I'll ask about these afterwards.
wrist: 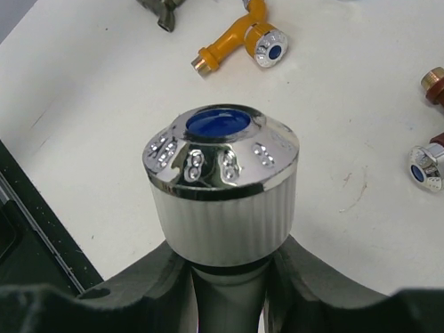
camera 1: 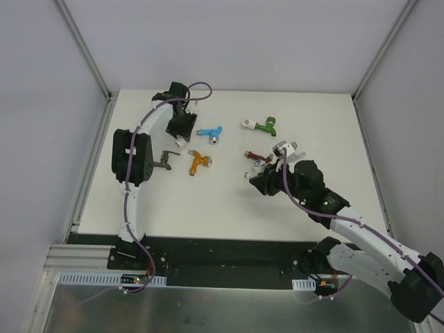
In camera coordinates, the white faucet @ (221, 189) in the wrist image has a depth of 7 cm.
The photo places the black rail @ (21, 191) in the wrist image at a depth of 46 cm.
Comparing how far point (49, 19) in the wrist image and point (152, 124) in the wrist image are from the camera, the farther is point (49, 19) in the wrist image.
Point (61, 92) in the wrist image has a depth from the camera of 49 cm.
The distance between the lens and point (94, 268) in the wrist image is 37 cm.
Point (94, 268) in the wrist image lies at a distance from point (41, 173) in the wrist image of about 16 cm.
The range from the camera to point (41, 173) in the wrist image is 45 cm.
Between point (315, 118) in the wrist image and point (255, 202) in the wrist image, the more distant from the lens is point (315, 118) in the wrist image.
